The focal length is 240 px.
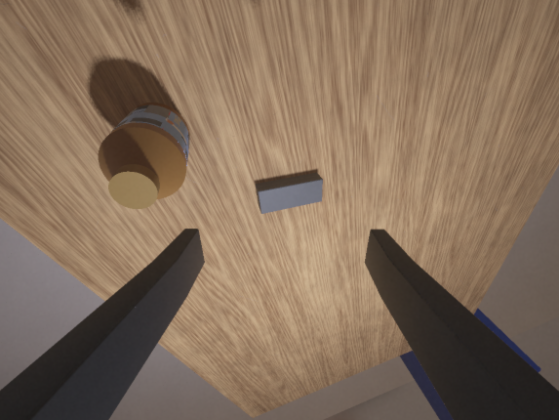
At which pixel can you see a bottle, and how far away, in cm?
(145, 155), 18.8 cm

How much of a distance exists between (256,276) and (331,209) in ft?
0.64

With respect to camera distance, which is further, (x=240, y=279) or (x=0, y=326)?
(x=0, y=326)

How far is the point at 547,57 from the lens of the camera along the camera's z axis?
36.3 centimetres

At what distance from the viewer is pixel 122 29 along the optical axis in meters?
0.24

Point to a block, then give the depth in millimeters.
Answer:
(289,192), 349 millimeters

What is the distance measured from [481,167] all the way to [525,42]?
0.20m

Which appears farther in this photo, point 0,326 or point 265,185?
point 0,326

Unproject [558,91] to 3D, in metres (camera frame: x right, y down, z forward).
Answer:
(0.478, -0.199, 0.403)

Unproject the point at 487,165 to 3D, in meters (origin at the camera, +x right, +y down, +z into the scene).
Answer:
(0.408, -0.083, 0.457)

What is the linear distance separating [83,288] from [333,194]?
1.26m

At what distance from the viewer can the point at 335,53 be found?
0.29 metres

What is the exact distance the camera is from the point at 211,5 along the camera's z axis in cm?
24.4

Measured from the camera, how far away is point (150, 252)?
1.231 feet

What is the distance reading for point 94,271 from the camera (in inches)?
14.50

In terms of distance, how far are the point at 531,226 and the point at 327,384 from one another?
211.3 cm

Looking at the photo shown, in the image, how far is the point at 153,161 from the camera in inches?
7.48

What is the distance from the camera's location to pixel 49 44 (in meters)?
0.23
